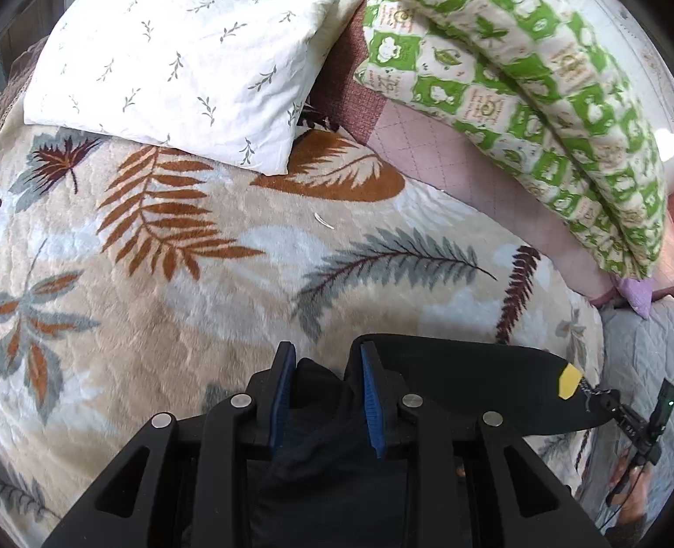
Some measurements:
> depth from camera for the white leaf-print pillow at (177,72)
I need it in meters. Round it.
I'd estimate 0.14 meters.
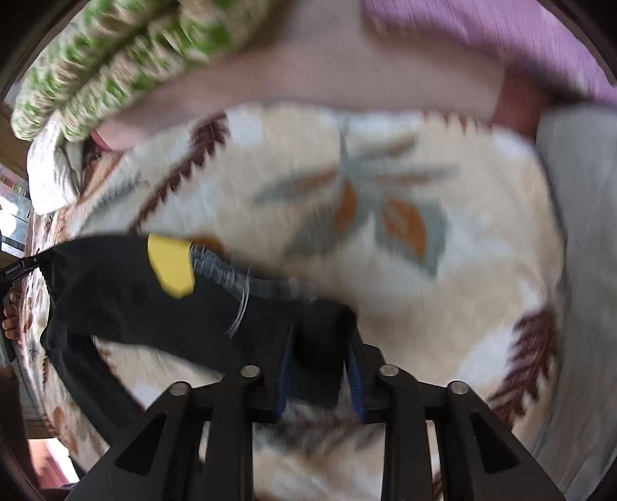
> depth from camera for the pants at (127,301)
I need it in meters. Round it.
I'd estimate 0.19 meters.
